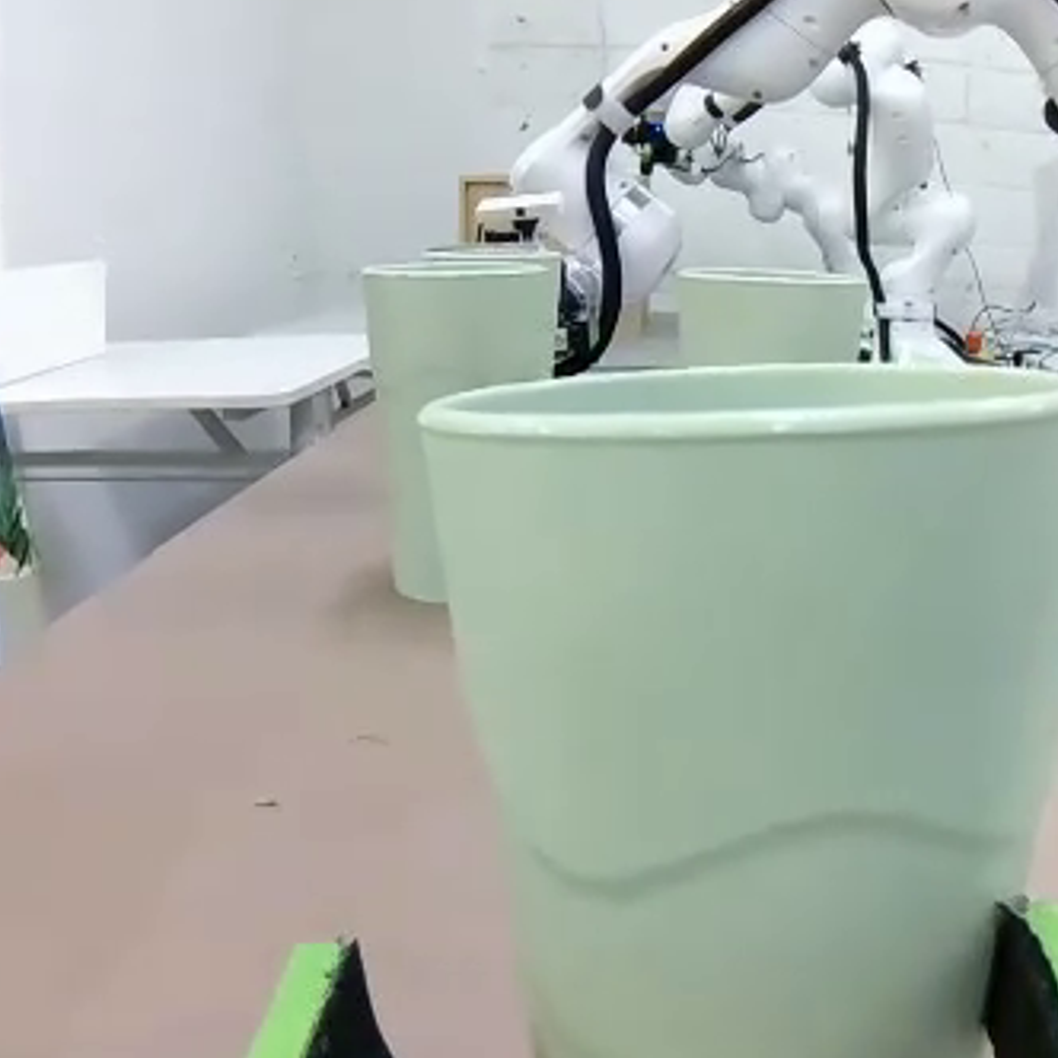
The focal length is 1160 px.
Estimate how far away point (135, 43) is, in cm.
230.4
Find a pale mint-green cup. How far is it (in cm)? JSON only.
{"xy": [763, 603], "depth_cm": 10.3}
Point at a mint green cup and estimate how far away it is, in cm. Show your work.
Location: (740, 313)
Opposite edges: (680, 317), (865, 317)
Span in the image = 865 - 680 = 185 px
True span ~ 8.2 cm
Depth = focal length * true span / span in the image = 1160 * 8.2 / 185 = 51.4 cm
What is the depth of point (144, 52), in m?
2.344
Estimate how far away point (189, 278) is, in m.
2.721
